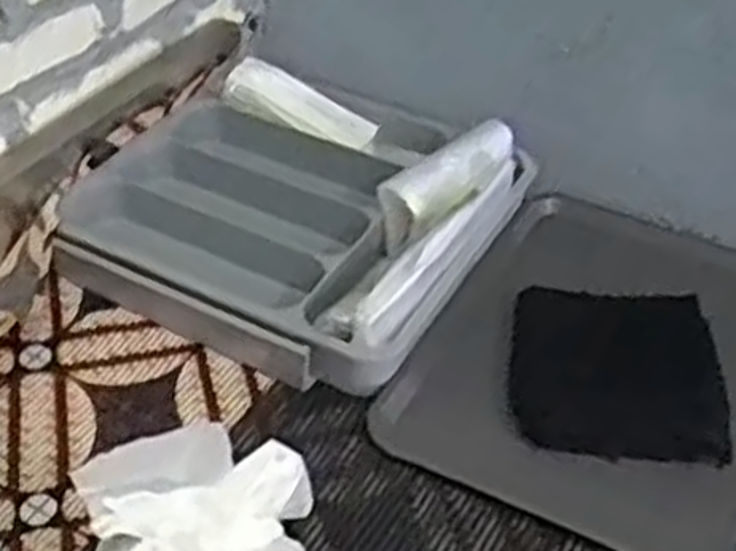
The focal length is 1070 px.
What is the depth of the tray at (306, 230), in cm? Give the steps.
Endpoints: (60, 209), (465, 279)
Actual size ~ 38.0 cm
Size in the image = sqrt((465 - 60)**2 + (279 - 209)**2) = 411 px
Depth = focal length * actual size / size in the image = 1070 * 38.0 / 411 = 98.9 cm
